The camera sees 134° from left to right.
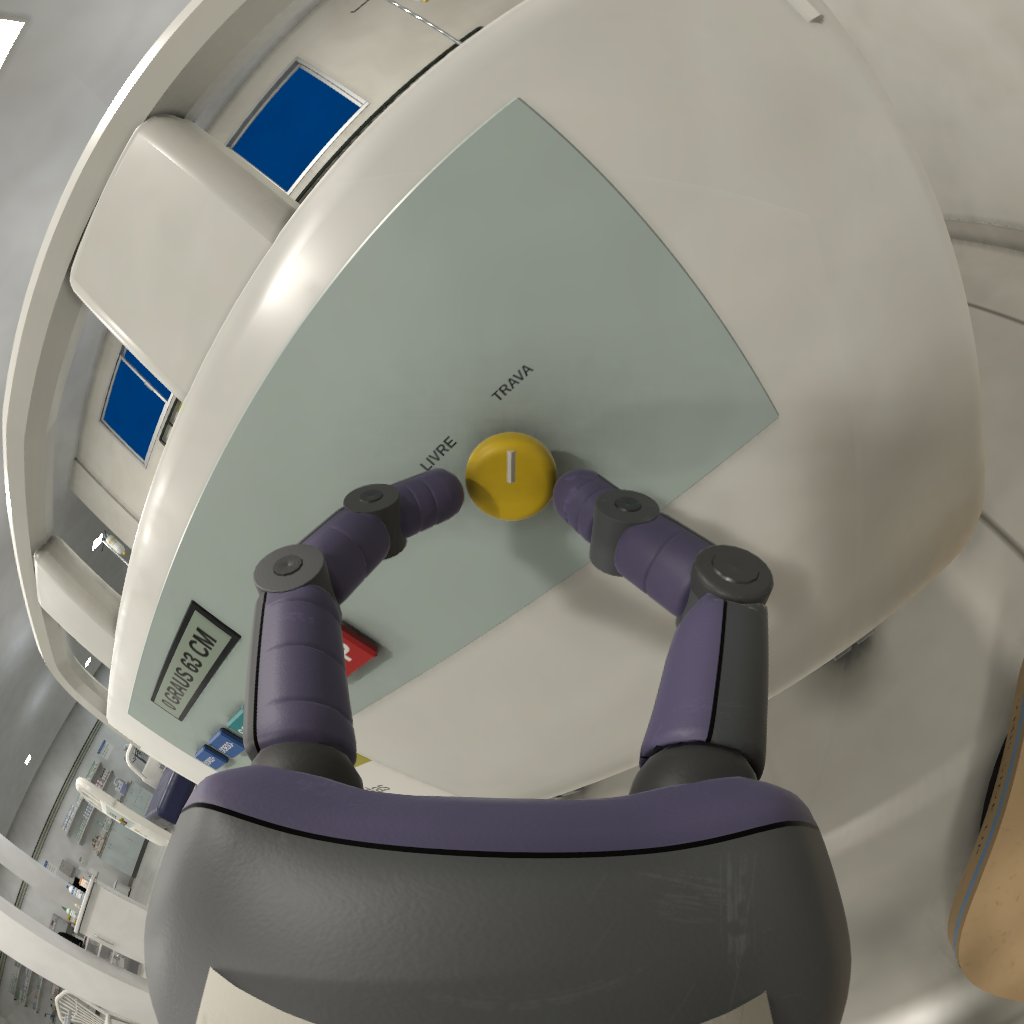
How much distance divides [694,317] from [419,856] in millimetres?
157

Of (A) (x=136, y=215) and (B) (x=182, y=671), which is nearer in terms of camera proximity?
(A) (x=136, y=215)

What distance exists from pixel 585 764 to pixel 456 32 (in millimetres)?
2924

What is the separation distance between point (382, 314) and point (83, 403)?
4.20m

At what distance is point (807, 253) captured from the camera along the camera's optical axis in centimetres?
11.5

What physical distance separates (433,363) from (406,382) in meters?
0.01

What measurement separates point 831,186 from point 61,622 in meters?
0.60

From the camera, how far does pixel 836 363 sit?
0.446 ft

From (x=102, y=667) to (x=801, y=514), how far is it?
12.71 meters

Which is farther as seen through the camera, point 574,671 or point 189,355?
point 574,671

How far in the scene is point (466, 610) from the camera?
7.96 inches

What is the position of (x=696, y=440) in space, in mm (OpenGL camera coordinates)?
(70, 27, -155)

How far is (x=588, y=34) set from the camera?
7.9 centimetres

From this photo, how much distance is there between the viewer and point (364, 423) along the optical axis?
0.503 ft

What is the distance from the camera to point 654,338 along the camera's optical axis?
0.445 feet

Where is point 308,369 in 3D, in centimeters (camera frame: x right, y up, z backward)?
(-7.4, 5.2, -14.2)

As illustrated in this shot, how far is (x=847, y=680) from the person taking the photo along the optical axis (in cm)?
56.6

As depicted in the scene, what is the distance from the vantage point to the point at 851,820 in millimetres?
404

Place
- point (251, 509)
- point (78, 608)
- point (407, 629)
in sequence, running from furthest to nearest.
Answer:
point (78, 608) > point (407, 629) > point (251, 509)

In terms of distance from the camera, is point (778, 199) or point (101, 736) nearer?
point (778, 199)

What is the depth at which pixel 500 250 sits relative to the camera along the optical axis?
0.399 feet

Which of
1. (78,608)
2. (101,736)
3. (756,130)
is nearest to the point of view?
(756,130)

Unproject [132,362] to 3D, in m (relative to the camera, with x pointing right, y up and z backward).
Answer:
(-2.820, 1.111, -2.268)
